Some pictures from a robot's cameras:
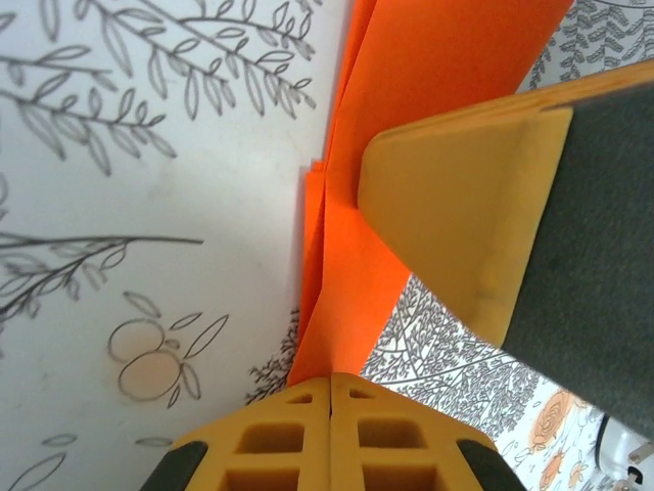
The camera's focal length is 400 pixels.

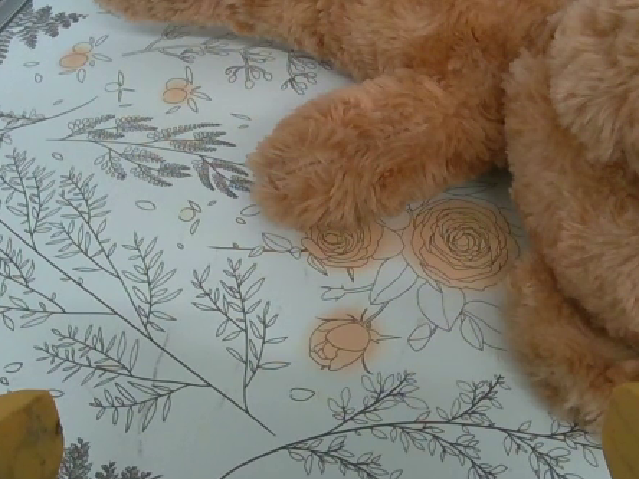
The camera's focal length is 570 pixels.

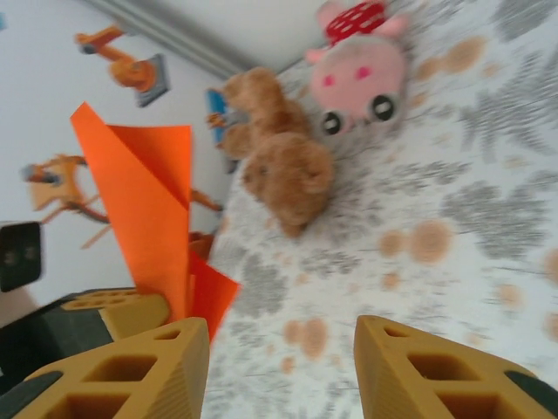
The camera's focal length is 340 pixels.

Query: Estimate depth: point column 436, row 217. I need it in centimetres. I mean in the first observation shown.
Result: 6.5 centimetres.
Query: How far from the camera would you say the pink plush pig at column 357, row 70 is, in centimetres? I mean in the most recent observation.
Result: 37.1 centimetres.
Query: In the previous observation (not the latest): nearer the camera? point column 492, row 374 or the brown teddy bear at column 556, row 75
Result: The brown teddy bear at column 556, row 75.
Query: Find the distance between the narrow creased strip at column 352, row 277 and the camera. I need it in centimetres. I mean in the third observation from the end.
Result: 8.9 centimetres.
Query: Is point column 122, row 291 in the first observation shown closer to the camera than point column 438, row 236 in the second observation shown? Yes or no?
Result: Yes.
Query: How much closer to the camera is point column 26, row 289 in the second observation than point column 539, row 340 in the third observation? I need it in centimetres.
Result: 3.5 centimetres.
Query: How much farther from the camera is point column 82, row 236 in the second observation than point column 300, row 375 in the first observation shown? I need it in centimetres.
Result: 11.2 centimetres.
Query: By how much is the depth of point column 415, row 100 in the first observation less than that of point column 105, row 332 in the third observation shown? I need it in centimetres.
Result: 11.9 centimetres.
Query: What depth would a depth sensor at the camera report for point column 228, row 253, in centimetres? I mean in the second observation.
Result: 19.6 centimetres.
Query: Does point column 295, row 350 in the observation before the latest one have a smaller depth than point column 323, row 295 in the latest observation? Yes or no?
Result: Yes.
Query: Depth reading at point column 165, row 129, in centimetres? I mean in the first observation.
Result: 6.3 centimetres.
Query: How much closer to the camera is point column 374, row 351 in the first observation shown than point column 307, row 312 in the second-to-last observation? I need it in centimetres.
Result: 8.0 centimetres.
